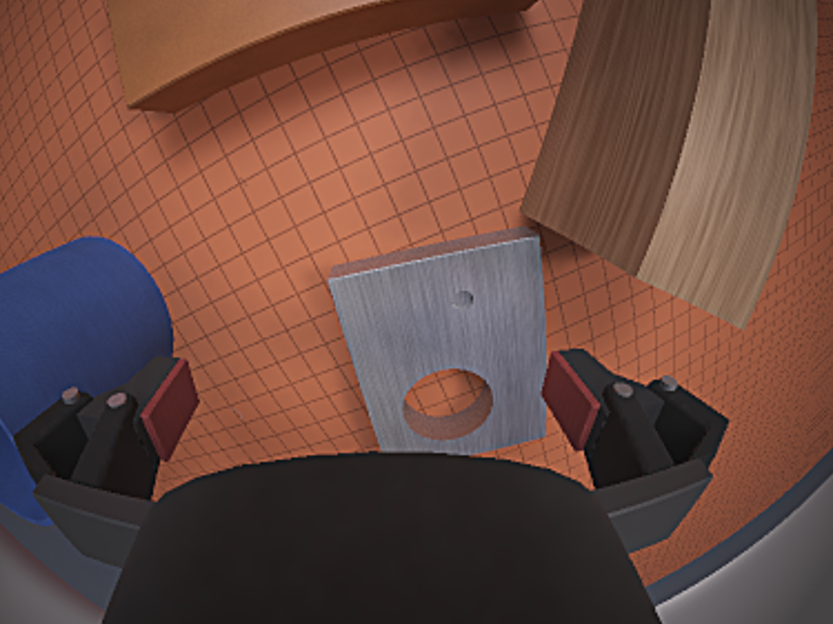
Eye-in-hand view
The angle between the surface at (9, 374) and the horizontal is 90 degrees.
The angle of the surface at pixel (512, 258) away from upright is 90 degrees.
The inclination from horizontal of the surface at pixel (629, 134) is 90 degrees.
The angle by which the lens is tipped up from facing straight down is 25 degrees.
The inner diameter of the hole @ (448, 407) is 1.5 inches.
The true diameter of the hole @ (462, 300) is 0.3 inches.
